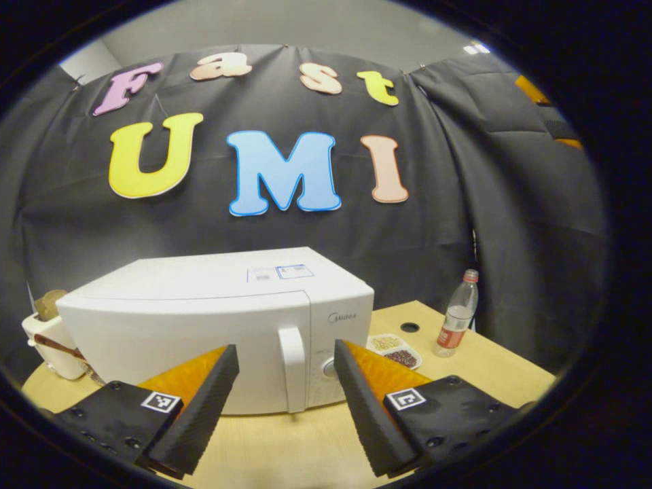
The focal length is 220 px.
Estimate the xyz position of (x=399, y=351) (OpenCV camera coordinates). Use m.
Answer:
(0.186, 0.277, 0.433)

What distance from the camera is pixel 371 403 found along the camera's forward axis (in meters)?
0.069

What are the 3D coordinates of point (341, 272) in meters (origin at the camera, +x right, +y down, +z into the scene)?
(0.022, 0.042, 0.290)

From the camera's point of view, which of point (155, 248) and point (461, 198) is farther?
point (461, 198)

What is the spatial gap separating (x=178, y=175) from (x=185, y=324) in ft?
1.762

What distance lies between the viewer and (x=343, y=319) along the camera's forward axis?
227 mm

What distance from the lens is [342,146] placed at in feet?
2.307

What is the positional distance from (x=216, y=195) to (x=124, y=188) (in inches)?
12.09

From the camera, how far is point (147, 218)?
460 millimetres

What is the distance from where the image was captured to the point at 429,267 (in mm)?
833

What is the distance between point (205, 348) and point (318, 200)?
0.584 m

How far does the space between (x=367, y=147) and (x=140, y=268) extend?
0.820m

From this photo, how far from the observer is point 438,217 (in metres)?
0.826

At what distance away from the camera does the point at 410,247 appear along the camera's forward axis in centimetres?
80.5

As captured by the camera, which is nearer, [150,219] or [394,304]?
[150,219]

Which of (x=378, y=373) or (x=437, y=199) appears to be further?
(x=437, y=199)

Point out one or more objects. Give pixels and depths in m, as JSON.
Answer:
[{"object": "plastic bottle", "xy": [457, 313], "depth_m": 0.371}, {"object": "dish", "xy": [394, 347], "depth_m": 0.452}, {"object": "white microwave oven", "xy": [203, 318], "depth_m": 0.176}]

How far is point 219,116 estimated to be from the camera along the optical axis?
0.532 m
